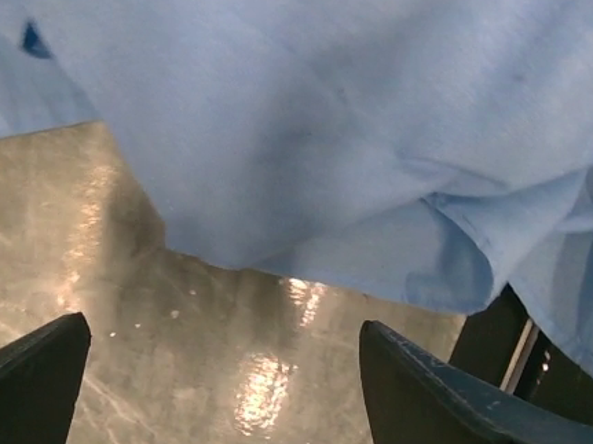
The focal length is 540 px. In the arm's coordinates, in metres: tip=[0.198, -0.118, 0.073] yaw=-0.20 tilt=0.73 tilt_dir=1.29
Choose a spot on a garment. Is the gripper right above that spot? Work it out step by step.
Garment: at (432, 120)
Where the gripper would land: (217, 288)
Error right in the picture ≈ 0.066 m
Error up in the picture ≈ 0.061 m
Picture right, in the arm's axes = (cos(yaw), sin(yaw)) = (cos(-0.20), sin(-0.20)) = (0.980, -0.199)
Picture up, in the arm's axes = (-sin(yaw), cos(yaw)) = (0.199, 0.980)
Move = error right * picture right + error up * picture up = 0.066 * (0.980, -0.199) + 0.061 * (0.199, 0.980) = (0.077, 0.047) m
New position = tip + move = (0.198, -0.118) + (0.077, 0.047) = (0.275, -0.071) m
Length of the move = sqrt(0.077^2 + 0.047^2) = 0.090 m
Lined up (within 0.02 m)? 0.090 >= 0.02, so no
